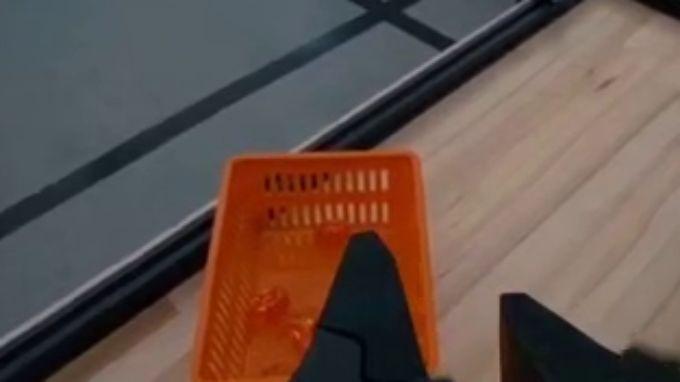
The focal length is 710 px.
When the orange tray at column 311, row 255 and the spot at column 48, row 100 are compared by camera distance, the farther is the spot at column 48, row 100.
From where the picture was taken, the spot at column 452, row 291 is about 425 mm away.
The depth of the spot at column 311, row 215 is 456 mm.
Looking through the camera, the spot at column 129, row 35 is about 2188 mm away.
